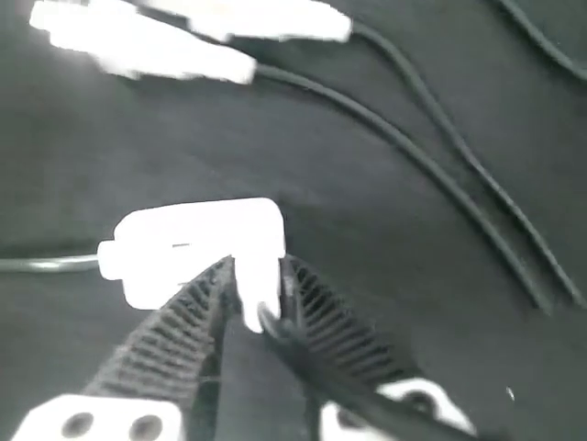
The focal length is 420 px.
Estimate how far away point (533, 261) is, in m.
0.140
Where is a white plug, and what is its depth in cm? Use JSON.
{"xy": [131, 45], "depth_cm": 11.6}
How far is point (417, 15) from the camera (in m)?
0.125
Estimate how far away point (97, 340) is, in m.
0.149
